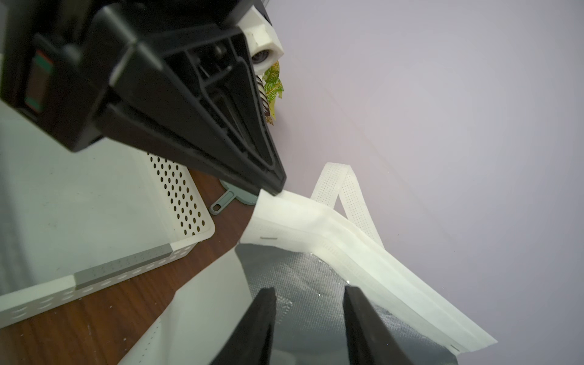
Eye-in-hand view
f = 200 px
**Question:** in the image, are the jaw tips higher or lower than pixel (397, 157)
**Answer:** lower

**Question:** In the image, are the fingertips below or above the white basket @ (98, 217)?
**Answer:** below

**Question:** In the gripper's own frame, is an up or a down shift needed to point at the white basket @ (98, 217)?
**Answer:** down

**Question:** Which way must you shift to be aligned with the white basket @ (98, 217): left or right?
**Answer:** left

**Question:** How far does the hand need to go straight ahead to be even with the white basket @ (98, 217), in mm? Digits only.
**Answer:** 185

